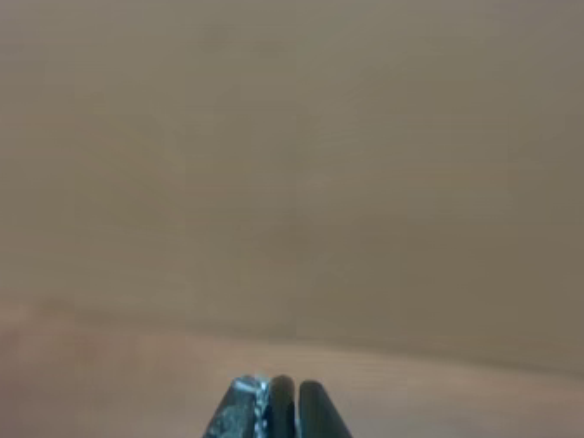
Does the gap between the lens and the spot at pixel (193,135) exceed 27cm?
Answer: Yes
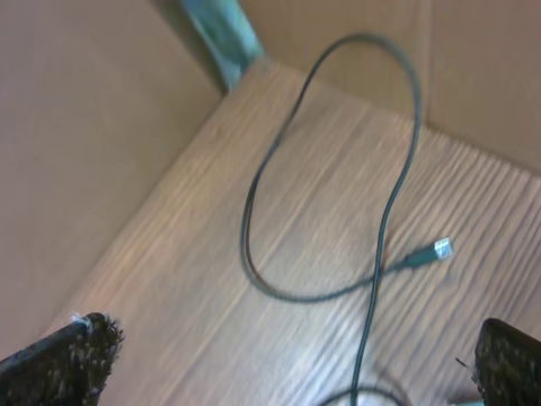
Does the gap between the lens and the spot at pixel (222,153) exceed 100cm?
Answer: No
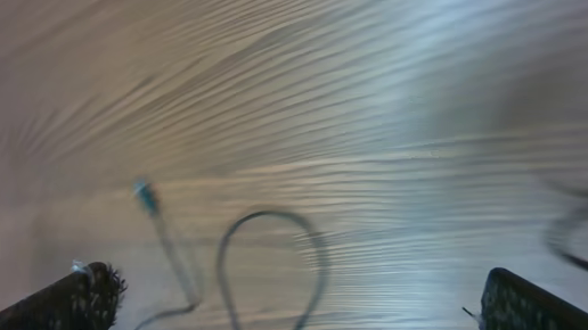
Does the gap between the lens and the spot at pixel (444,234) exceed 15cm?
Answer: Yes
